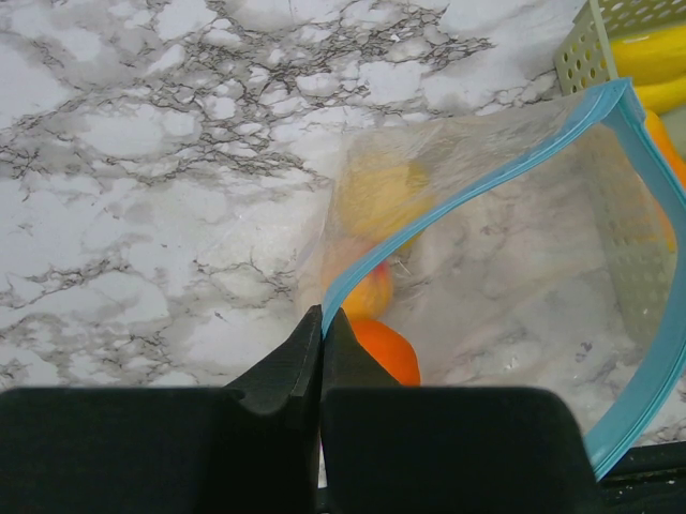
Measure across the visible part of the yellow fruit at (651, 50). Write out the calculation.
True span ≈ 3.7 cm
Edges: (647, 33), (658, 81)
Apparent span = √((658 - 647)² + (81 - 33)²) = 49 px
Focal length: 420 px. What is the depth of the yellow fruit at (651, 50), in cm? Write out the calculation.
Distance = focal length × true span / apparent span = 420 × 3.7 / 49 = 31.7 cm
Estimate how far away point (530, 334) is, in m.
0.373
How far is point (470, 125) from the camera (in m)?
0.379
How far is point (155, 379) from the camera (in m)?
0.386
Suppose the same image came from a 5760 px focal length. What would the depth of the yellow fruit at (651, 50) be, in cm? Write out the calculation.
Distance = focal length × true span / apparent span = 5760 × 3.7 / 49 = 434.9 cm
